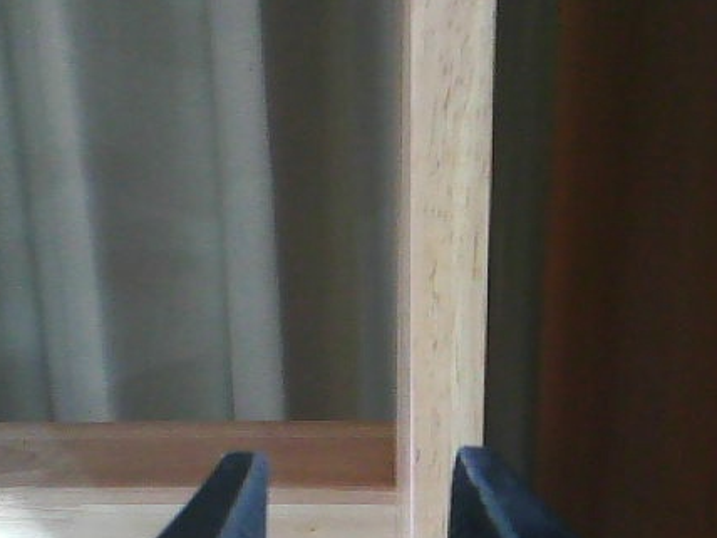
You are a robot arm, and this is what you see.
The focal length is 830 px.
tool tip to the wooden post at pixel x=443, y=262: 53 millimeters
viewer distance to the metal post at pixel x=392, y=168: can't see any metal post
